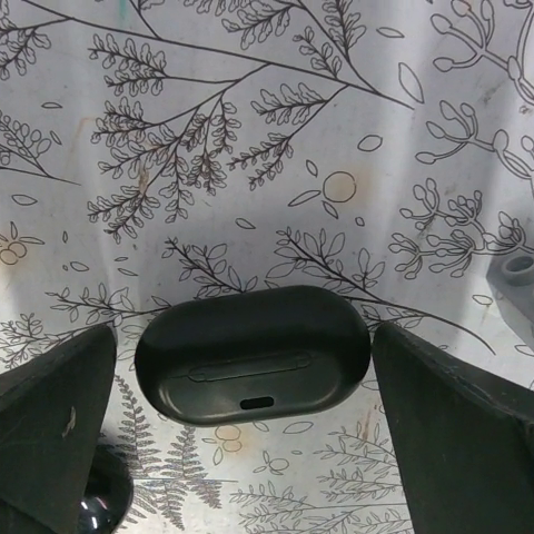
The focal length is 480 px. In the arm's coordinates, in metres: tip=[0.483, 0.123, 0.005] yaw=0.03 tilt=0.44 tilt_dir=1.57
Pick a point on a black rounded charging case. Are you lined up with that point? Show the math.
Black rounded charging case: pixel (249, 356)
Where the gripper would land: (243, 331)
Gap right in the picture ≈ 0.002 m
Gap up in the picture ≈ 0.004 m
Picture right, in the arm's axes = (cos(yaw), sin(yaw)) = (cos(0.03), sin(0.03)) = (1.000, 0.030)
Picture up, in the arm's axes = (-sin(yaw), cos(yaw)) = (-0.030, 1.000)
Move = gap right × picture right + gap up × picture up = 0.002 × (1.000, 0.030) + 0.004 × (-0.030, 1.000) = (0.002, 0.004) m
Target = tip + move = (0.483, 0.123) + (0.002, 0.004) = (0.485, 0.127) m
Distance to move = √(0.002² + 0.004²) = 0.004 m
Lined up (within 0.02 m)? 0.004 < 0.02, so yes
